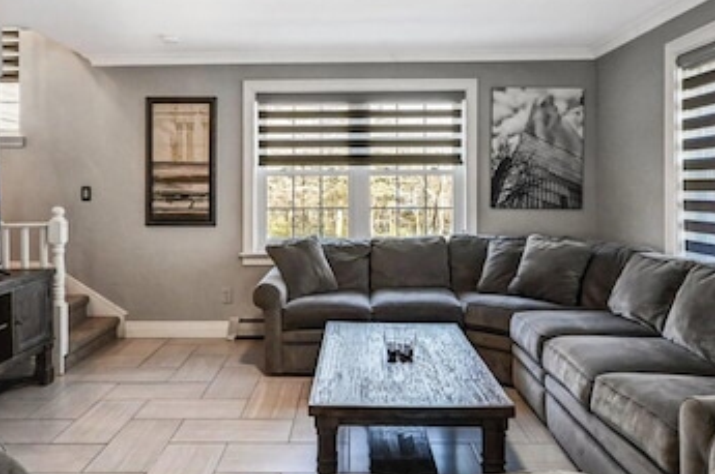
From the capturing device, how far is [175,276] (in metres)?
5.13

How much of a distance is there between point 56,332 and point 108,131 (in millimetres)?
1797

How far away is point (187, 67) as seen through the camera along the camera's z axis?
495cm

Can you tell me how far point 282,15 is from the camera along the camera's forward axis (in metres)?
3.81

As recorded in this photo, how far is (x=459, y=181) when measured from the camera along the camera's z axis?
5.18 metres

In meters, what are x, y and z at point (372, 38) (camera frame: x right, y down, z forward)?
(0.11, -1.53, 4.44)

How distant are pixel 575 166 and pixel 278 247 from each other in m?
2.57

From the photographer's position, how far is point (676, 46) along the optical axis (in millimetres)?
3718

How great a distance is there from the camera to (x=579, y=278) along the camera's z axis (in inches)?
168

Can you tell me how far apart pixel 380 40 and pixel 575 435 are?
9.94ft

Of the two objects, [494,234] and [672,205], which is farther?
[494,234]

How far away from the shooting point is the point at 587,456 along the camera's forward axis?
9.09 feet

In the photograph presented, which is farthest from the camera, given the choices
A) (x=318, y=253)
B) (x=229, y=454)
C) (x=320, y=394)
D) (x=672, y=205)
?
(x=318, y=253)

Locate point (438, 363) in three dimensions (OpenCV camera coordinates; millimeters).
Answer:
(381, 590, 2934)

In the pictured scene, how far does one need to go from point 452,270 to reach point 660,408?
8.40ft

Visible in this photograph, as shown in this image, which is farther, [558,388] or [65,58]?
[65,58]

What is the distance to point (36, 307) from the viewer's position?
3.87 m

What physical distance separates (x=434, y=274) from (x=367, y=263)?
1.73 feet

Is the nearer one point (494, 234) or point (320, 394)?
point (320, 394)

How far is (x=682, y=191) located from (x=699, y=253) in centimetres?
40

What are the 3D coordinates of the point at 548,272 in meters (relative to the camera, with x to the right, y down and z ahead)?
(1.35, 0.23, 4.33)

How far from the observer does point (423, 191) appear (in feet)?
17.0

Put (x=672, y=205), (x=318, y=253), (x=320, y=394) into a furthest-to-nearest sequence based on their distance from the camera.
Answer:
(x=318, y=253) > (x=672, y=205) > (x=320, y=394)
